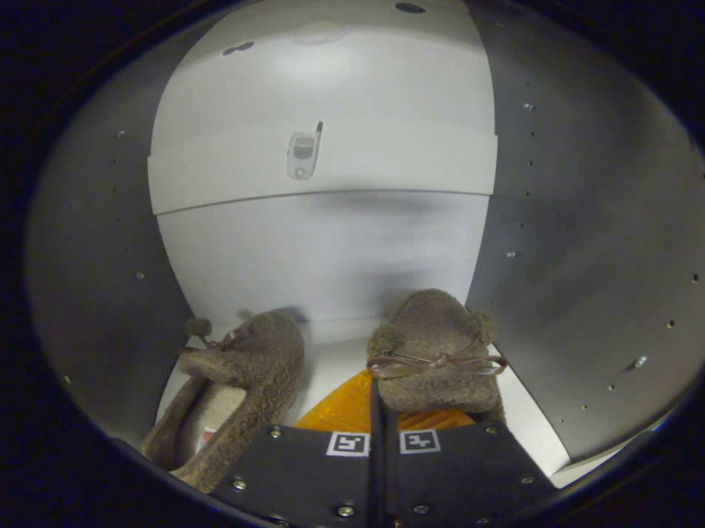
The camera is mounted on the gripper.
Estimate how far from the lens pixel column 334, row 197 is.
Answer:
210 millimeters
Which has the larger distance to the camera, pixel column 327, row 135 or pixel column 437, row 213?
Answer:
pixel column 437, row 213
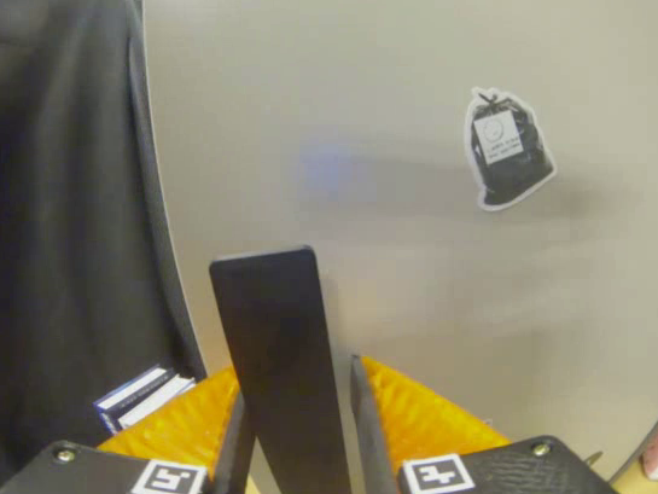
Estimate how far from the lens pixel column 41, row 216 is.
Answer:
631 millimeters
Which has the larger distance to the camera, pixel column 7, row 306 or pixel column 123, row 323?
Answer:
pixel column 123, row 323
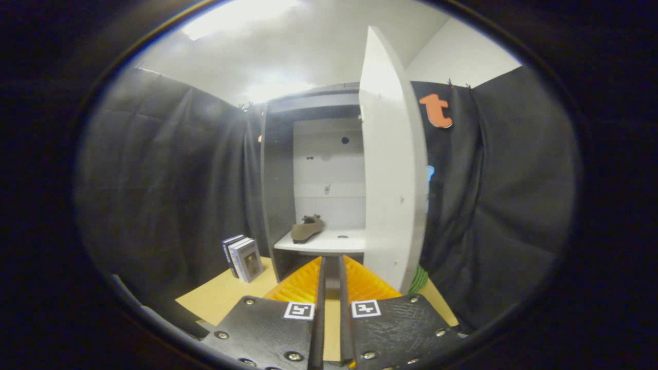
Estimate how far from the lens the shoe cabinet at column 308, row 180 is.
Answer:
762 millimeters
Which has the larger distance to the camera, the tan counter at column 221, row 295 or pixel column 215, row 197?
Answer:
pixel column 215, row 197
